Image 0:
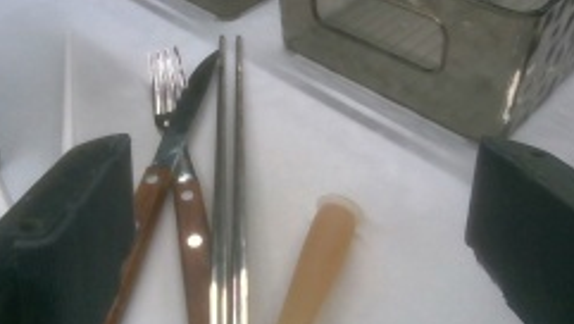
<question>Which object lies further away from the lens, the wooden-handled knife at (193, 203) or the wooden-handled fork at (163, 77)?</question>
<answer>the wooden-handled fork</answer>
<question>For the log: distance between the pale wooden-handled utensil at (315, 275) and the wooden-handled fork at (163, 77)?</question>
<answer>~6.7 in</answer>
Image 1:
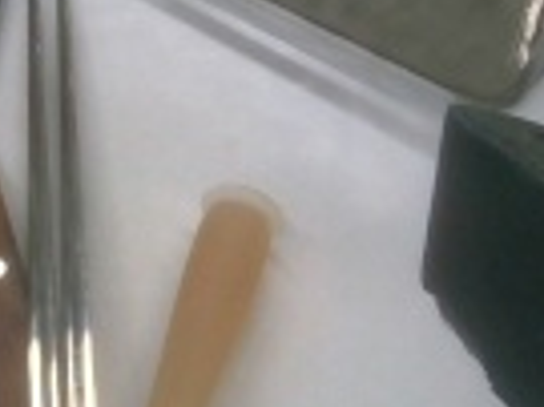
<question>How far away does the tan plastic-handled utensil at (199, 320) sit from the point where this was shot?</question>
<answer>Around 8.5 in.</answer>
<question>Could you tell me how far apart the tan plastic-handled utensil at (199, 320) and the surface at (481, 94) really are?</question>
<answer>Around 4.3 in, point to point.</answer>
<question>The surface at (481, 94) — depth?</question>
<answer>10.6 in.</answer>
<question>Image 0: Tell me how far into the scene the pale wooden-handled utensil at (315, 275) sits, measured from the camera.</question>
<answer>I'd say 8.3 in.</answer>
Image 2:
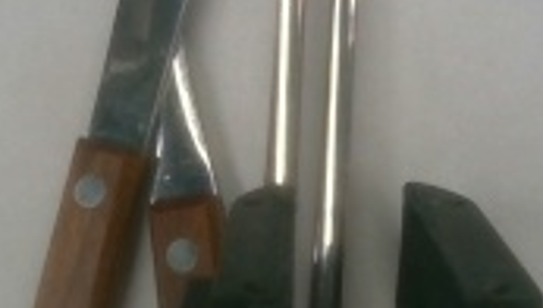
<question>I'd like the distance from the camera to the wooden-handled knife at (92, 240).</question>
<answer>That's 4.8 in.</answer>
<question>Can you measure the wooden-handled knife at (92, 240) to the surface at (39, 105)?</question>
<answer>Approximately 1.4 in.</answer>
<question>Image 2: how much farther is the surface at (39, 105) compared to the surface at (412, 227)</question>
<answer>The surface at (39, 105) is 2.1 in farther back.</answer>
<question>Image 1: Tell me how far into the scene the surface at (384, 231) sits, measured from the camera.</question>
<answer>9.5 in from the camera.</answer>
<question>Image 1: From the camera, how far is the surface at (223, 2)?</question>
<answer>11.8 in.</answer>
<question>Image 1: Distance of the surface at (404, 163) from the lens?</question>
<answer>The surface at (404, 163) sits about 10.1 in away.</answer>
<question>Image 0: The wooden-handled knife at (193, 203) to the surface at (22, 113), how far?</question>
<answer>Just about 5.8 in.</answer>
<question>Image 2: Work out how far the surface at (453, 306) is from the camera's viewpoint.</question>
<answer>Estimated at 2.9 in.</answer>
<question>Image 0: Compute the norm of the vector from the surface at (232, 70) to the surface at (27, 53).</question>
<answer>The distance is about 6.0 in.</answer>
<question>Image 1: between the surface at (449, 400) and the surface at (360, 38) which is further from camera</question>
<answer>The surface at (360, 38), by depth.</answer>
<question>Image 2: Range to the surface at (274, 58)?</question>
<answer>Its depth is about 5.2 in.</answer>
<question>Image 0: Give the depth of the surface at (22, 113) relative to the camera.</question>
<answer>It's 12.0 in away.</answer>
